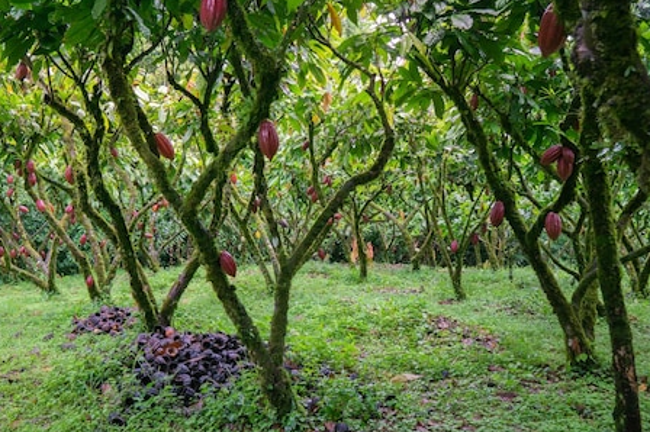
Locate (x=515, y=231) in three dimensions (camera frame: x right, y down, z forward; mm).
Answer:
(1010, 84, 3052)

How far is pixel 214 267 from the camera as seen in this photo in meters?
2.38

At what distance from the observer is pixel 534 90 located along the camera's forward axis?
124 inches

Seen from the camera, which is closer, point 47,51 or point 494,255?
point 47,51

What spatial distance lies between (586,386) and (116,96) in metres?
2.68

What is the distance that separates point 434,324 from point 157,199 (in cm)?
277

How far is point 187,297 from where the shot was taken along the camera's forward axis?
635cm

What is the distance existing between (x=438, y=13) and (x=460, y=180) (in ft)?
14.1

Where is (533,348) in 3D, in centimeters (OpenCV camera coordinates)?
(133, 86, 366)

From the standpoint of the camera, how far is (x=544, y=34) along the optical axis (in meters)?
1.74

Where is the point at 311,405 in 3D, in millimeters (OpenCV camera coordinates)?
(-68, 898, 2605)

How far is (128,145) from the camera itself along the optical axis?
592 cm

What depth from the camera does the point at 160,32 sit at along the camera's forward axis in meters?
2.49

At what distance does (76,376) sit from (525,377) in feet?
8.28

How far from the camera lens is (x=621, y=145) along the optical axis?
1293 mm

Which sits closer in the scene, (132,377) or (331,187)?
(132,377)

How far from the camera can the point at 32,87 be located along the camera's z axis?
181 inches

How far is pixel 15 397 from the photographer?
292cm

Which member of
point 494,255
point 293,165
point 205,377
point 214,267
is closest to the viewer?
point 214,267

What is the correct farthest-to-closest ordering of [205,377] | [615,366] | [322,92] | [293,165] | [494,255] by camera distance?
[494,255]
[293,165]
[322,92]
[205,377]
[615,366]

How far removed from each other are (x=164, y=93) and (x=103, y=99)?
2.95ft

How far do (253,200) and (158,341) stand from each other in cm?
110

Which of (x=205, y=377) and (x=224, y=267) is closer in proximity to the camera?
(x=224, y=267)
